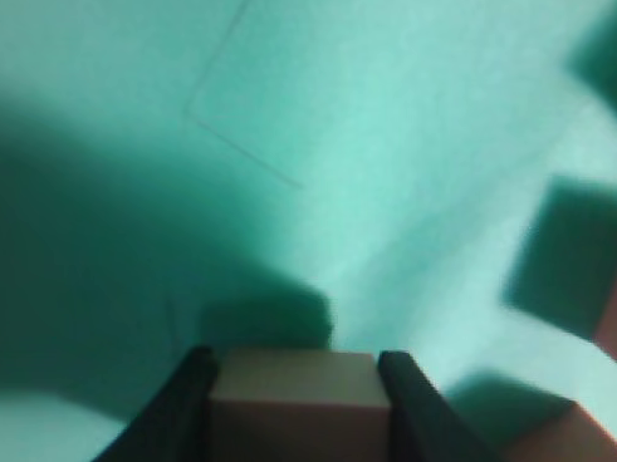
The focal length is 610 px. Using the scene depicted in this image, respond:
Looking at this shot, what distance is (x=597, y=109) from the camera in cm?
12.8

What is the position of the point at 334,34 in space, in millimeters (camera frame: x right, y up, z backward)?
(5, 38, -117)

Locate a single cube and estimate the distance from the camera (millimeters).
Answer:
(295, 438), 97 millimeters

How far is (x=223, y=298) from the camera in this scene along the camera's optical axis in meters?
0.129

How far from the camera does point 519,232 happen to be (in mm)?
133

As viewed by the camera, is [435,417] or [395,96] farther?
[395,96]

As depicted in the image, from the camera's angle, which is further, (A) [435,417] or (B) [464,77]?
(B) [464,77]

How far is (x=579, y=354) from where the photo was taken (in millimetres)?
143

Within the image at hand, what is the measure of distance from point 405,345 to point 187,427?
0.062 metres

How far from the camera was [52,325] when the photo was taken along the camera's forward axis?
0.126m

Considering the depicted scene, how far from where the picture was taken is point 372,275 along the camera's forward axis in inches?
5.18

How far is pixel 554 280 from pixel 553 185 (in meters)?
0.022

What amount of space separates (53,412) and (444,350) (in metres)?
0.085

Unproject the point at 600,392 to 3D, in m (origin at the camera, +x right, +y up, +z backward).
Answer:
(0.068, -0.037, -0.147)

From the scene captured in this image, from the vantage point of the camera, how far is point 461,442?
0.282 feet

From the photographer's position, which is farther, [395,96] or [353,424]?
[395,96]

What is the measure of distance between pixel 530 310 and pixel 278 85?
7.4cm

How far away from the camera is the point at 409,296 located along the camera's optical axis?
0.134 metres
